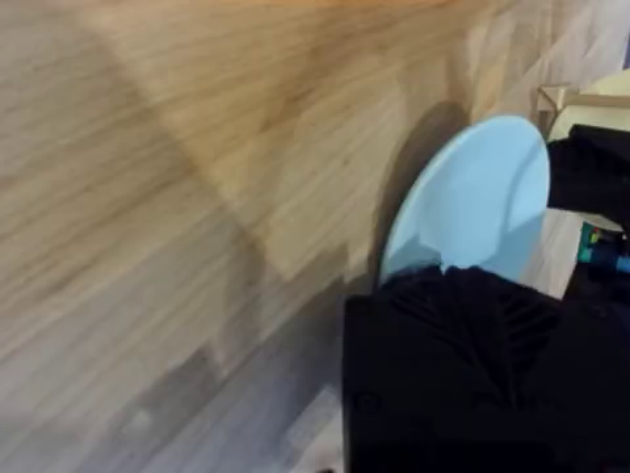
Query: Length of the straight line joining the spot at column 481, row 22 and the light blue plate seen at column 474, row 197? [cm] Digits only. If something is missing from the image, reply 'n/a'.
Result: 8.6
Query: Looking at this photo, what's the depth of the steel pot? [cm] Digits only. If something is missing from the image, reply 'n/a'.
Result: n/a
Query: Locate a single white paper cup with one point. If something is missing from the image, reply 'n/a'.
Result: n/a
